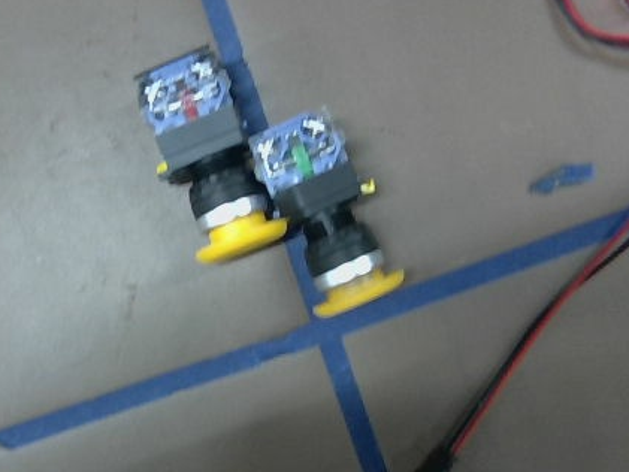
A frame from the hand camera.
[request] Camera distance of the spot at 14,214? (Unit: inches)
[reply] Approx. 11.5 inches.
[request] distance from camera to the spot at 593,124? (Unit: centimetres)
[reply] Approx. 30.2 centimetres.
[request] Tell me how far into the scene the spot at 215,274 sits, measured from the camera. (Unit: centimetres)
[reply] Approx. 29.6 centimetres.
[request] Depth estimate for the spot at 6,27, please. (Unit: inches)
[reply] Approx. 11.5 inches.
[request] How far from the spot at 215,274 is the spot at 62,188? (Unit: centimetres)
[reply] Approx. 7.6 centimetres.
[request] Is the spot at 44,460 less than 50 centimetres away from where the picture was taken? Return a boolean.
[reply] True
